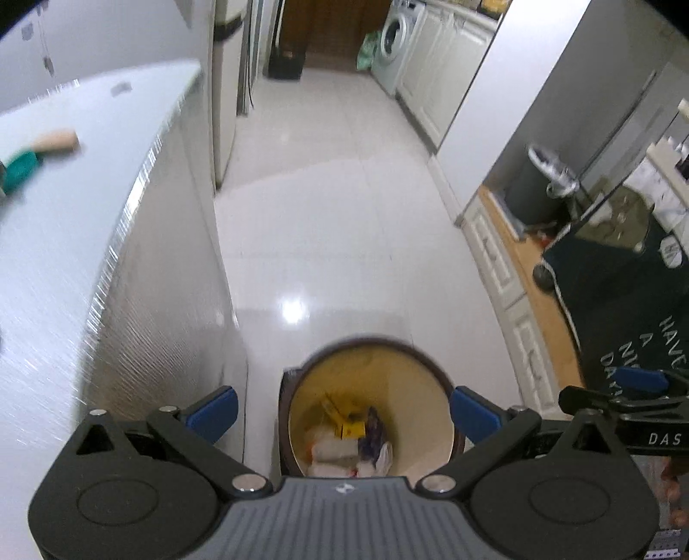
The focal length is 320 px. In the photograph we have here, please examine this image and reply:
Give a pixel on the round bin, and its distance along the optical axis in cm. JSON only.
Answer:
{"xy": [370, 427], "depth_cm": 56.8}

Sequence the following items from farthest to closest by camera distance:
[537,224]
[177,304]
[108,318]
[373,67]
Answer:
[373,67]
[537,224]
[177,304]
[108,318]

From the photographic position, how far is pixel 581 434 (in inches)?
2.80

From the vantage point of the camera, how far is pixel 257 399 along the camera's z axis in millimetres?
851

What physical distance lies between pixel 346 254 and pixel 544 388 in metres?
0.846

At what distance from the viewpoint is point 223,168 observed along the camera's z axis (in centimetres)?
113.8

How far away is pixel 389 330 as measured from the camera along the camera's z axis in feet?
3.416

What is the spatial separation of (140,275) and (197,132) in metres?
0.232

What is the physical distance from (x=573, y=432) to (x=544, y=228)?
1.301m

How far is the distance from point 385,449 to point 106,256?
1.738 feet

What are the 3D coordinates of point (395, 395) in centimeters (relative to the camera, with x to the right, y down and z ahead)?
(8.9, 14.1, 54.0)

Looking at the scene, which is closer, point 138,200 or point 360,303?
point 138,200

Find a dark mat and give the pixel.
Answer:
(625, 302)

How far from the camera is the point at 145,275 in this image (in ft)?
0.672

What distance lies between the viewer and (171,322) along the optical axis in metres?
0.267

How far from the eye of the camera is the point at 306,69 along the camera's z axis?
2.013 m

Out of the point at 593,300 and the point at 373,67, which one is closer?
the point at 593,300

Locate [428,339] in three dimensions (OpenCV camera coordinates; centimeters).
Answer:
(28.5, 8.6, 105.7)

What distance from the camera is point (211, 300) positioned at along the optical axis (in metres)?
0.429

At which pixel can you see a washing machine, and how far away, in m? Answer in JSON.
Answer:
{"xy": [394, 43], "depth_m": 1.705}

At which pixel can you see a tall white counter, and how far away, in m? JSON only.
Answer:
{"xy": [86, 259], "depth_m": 0.147}
